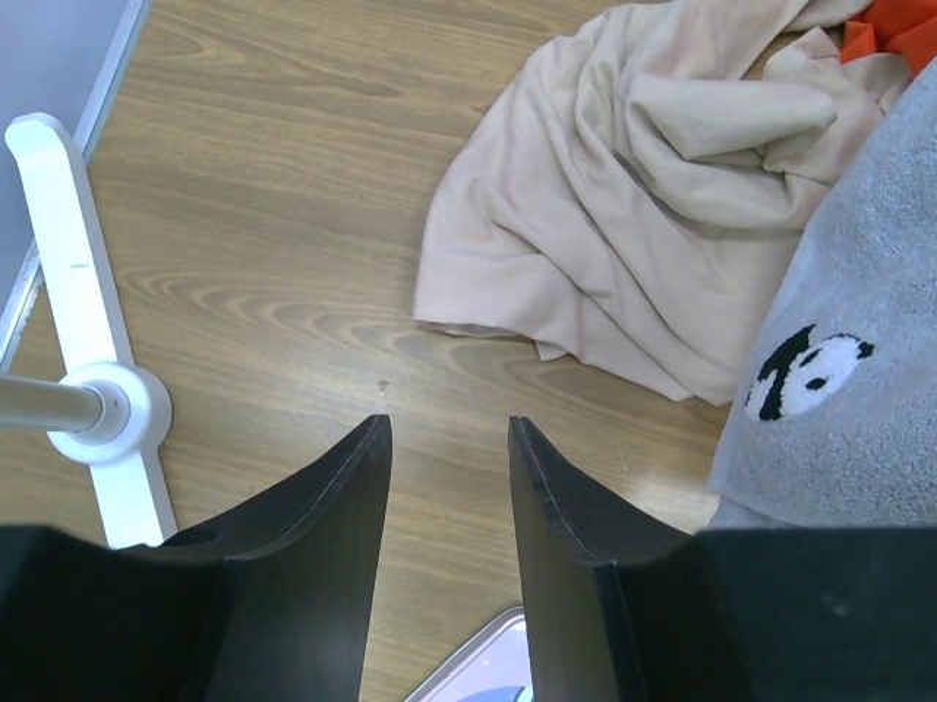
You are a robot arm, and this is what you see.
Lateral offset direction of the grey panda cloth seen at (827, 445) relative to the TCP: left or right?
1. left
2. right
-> 2. right
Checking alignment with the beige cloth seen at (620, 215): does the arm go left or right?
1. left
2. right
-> 2. right
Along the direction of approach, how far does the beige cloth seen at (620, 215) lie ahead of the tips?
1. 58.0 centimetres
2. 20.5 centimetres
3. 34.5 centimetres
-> 2. 20.5 centimetres
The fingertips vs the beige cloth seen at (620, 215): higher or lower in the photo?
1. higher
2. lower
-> 2. lower
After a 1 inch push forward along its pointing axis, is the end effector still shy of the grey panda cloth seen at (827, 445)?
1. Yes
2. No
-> 2. No
